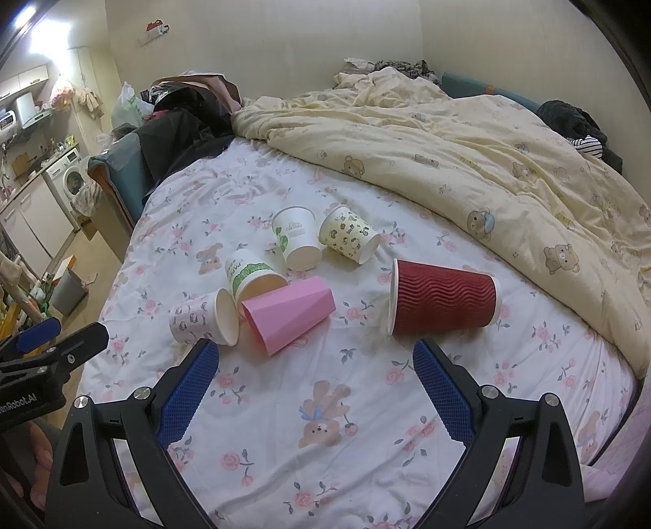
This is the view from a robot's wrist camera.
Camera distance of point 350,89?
Point 350,89 sits 1013 mm from the camera.

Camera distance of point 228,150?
Point 228,150 sits 777 mm from the camera.

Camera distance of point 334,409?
Point 334,409 sits 229 mm from the camera.

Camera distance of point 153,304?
Point 153,304 sits 342 mm from the camera.

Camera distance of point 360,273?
Point 360,273 sits 359 mm from the camera.

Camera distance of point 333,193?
Point 333,193 sits 497 mm from the camera.

